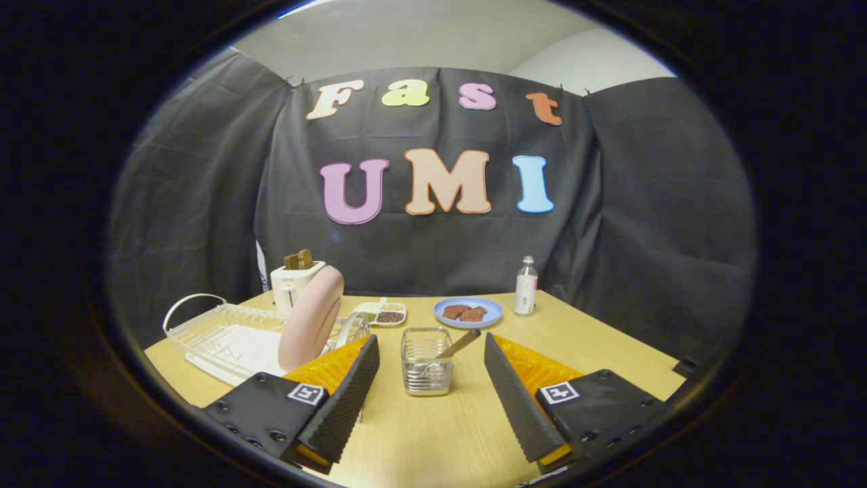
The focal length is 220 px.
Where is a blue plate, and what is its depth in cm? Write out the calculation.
Location: (474, 302)
Edge pixels: (434, 313), (502, 313)
Apparent size = 502 - 434 = 68 px
Real size ≈ 20.3 cm
Depth = focal length * real size / apparent size = 220 * 20.3 / 68 = 65.7 cm
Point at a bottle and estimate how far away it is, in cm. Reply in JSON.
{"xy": [528, 278], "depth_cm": 61.9}
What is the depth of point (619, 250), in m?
0.832
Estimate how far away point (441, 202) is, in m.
0.888
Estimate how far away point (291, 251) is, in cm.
79.3
